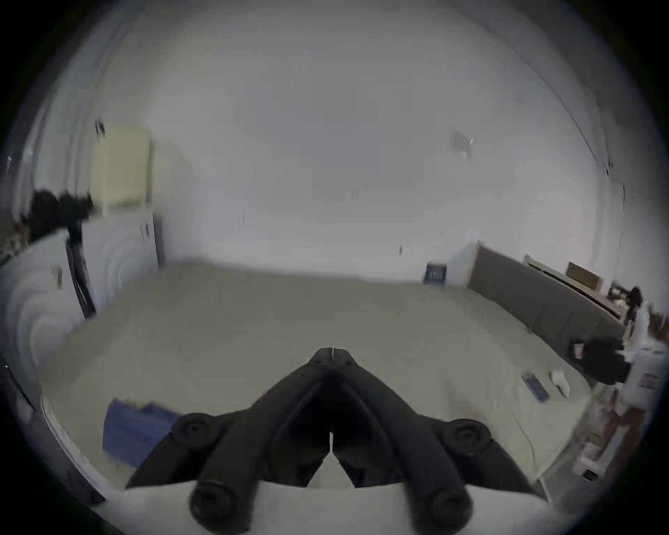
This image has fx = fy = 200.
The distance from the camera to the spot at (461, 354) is 22 in.
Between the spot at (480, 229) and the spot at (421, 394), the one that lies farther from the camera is the spot at (480, 229).
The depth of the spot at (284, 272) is 46 in.
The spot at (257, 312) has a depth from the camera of 28 in.
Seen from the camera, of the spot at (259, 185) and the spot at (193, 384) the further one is the spot at (259, 185).
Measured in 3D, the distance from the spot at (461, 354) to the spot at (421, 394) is 11 in.
